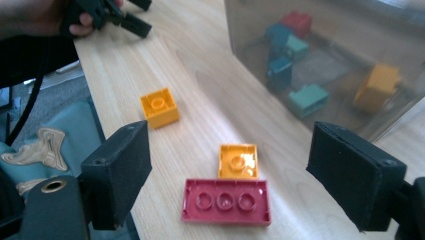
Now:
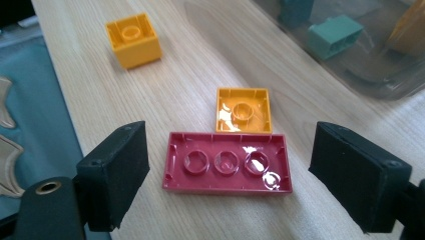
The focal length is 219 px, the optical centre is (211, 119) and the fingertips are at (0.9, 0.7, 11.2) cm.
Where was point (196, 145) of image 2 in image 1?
[205, 188]
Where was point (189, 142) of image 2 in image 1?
[200, 186]
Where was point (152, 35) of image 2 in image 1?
[173, 105]
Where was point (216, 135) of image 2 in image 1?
[218, 181]
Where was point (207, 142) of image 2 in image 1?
[213, 186]
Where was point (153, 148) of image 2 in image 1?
[174, 189]
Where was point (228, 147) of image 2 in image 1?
[226, 189]
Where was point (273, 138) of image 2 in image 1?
[258, 183]
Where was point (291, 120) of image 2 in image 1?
[275, 167]
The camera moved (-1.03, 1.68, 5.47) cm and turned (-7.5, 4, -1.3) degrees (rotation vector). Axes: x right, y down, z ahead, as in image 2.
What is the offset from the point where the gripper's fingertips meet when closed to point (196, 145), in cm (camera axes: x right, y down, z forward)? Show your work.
In image 1: (205, 188)
Lens distortion: small, but the parallax is too slight for a reliable depth
Depth ~ 12.3 cm
Right of the camera = (x - centre x) * depth / focal length = (196 - 211) * 12.3 / 219 = -0.8 cm
Down from the camera = (y - centre y) * depth / focal length = (145 - 119) * 12.3 / 219 = 1.5 cm
From the fingertips = (right, down, depth) - fingertips = (-0.8, 1.5, 12.3) - (0.9, 0.7, 11.2) = (-1.7, 0.8, 1.1) cm
Would the fingertips close on that exact spot? maybe
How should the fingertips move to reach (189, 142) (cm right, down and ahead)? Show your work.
In image 1: (200, 186)
Lens distortion: small
Corrected for the turn = (200, 186) rotated by (7.5, -4, 1.3) degrees = (184, 156)
Shift in y = 156 - 142 = 14 px
Pixels from centre = 156 - 119 = 37 px
Depth = (focal length * move down - pixels from centre * move ahead) / shift = (219 * 1.68 - 37 * 5.47) / 14 = (367.92 - 202.39) / 14 = 165.53 / 14 = 11.8 cm
Right of the camera = (x - centre x) * depth / focal length = (189 - 211) * 11.8 / 219 = -1.2 cm
Down from the camera = (y - centre y) * depth / focal length = (142 - 119) * 11.8 / 219 = 1.2 cm
From the fingertips = (right, down, depth) - fingertips = (-1.2, 1.2, 11.8) - (0.9, 0.7, 11.2) = (-2.1, 0.5, 0.6) cm
Would the fingertips close on that exact spot? maybe
